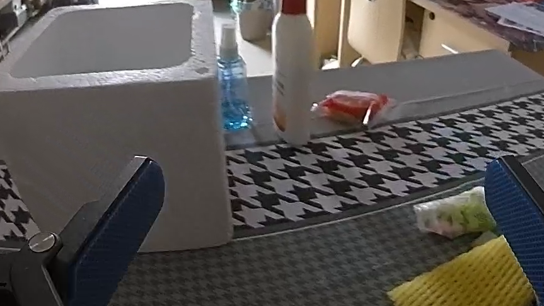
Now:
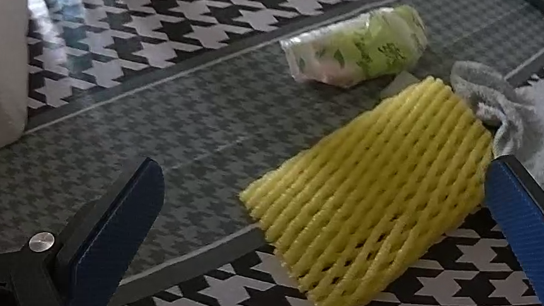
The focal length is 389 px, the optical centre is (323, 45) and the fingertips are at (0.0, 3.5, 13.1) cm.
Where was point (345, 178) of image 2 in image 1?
[449, 288]
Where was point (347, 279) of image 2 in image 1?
out of view
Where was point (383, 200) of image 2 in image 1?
[468, 300]
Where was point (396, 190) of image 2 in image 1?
[476, 296]
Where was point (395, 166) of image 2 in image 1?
[477, 283]
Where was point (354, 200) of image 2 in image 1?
[453, 299]
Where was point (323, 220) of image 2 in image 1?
out of view
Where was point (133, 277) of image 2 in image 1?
out of view
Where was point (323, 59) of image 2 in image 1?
[440, 220]
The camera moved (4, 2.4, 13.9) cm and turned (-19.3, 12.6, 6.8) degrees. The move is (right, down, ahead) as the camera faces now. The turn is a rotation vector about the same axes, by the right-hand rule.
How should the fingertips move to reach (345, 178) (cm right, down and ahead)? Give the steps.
In image 1: (449, 288)
Lens distortion: too large to triangulate
Depth by eye: about 15.3 cm
Right of the camera: about 0.9 cm
Down from the camera: about 5.4 cm
Offset = (right, down, depth) - fingertips = (0.9, 5.4, 15.3) - (0.0, 3.5, 13.1) = (0.9, 1.9, 2.2) cm
If I closed now, would that point be between the fingertips? no
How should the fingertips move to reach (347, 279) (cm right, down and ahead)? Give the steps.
In image 1: out of view, so can't triangulate
Depth by eye: about 12.4 cm
Right of the camera: about 0.9 cm
Down from the camera: about 8.6 cm
Offset = (right, down, depth) - fingertips = (0.9, 8.6, 12.4) - (0.0, 3.5, 13.1) = (0.9, 5.1, -0.7) cm
If I closed now, would that point be between the fingertips? no
